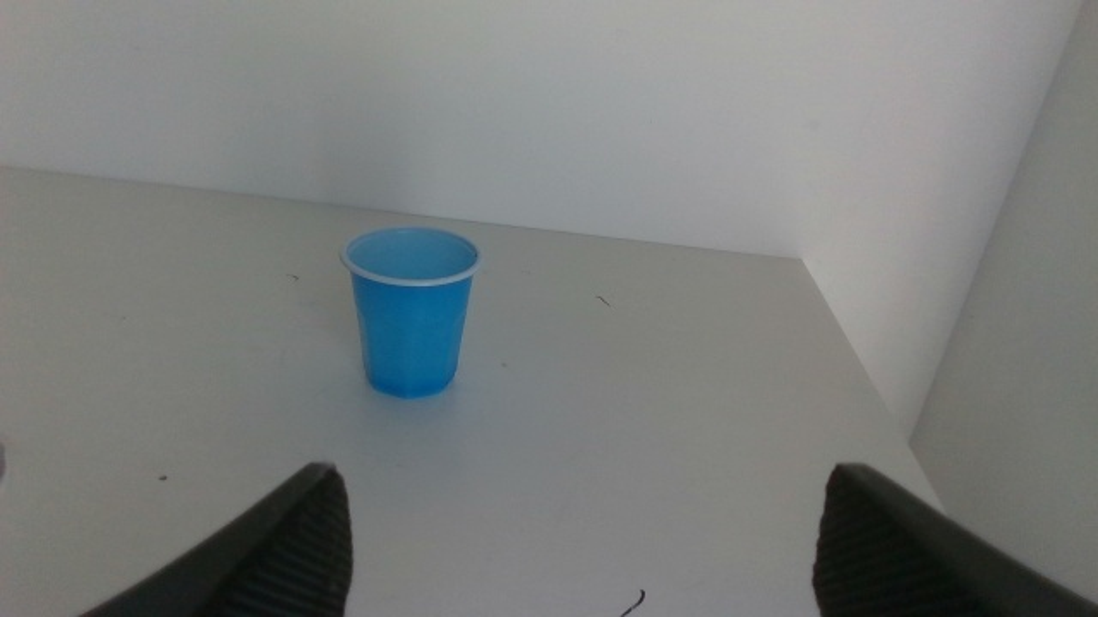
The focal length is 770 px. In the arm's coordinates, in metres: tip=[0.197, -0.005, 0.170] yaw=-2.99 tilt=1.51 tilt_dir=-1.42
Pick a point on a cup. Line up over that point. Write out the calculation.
Cup: at (414, 264)
Spot straight below the gripper: below the image
Offset right in the image ≈ -0.076 m
Offset up in the image ≈ 0.304 m
Image right, in the arm's axes = (cos(yaw), sin(yaw)) = (cos(-2.99), sin(-2.99)) = (-0.989, -0.151)
Image up, in the arm's axes = (-sin(yaw), cos(yaw)) = (0.151, -0.989)
Move = offset right × image right + offset up × image up = -0.076 × (-0.989, -0.151) + 0.304 × (0.151, -0.989) = (0.121, -0.289) m
Target = tip + move = (0.197, -0.005) + (0.121, -0.289) = (0.318, -0.294) m
Distance to move = √(0.121² + (-0.289)²) = 0.313 m
Already lined up (within 0.02 m)? 0.313 ≥ 0.02, so no
